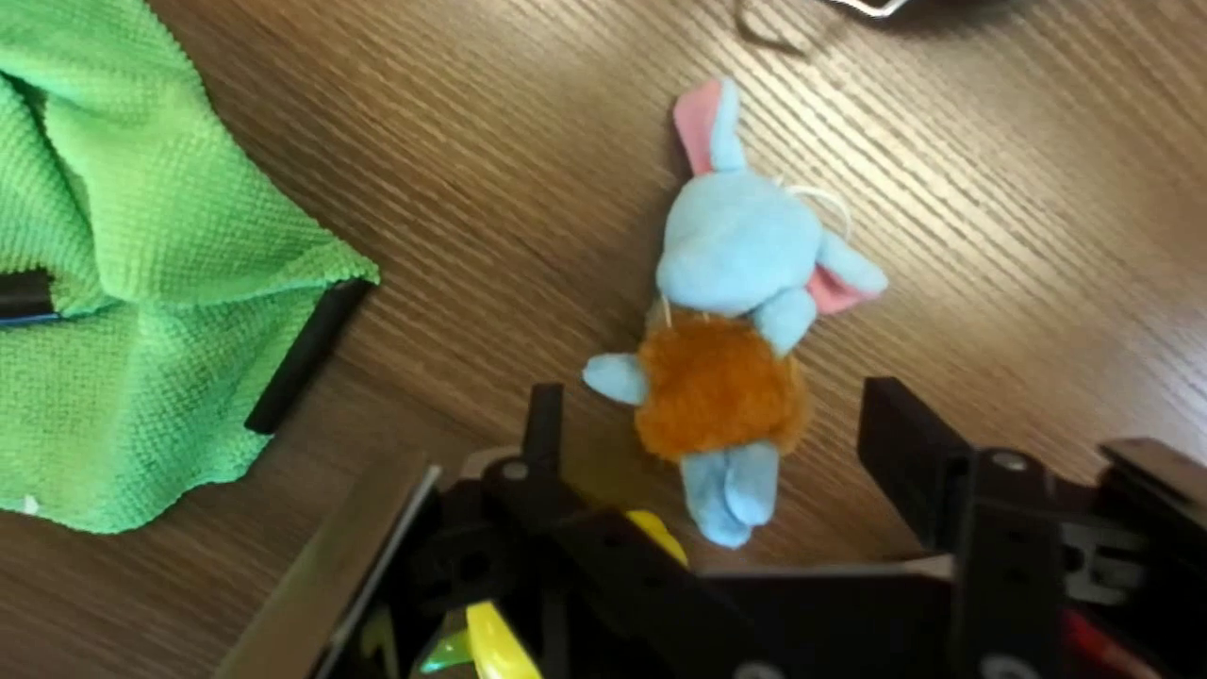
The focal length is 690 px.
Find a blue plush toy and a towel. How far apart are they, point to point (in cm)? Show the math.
Blue plush toy: at (740, 245), depth: about 15.7 cm
Towel: at (160, 284), depth: about 14.8 cm
Difference across the image: about 12.6 cm
Depth difference = 15.7 - 14.8 = 0.9 cm
Total distance = sqrt(difference across the image^2 + depth difference^2) = sqrt(12.6^2 + 0.9^2) = 12.6 cm
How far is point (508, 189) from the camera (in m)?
0.185
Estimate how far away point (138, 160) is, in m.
0.149
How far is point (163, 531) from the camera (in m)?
0.194
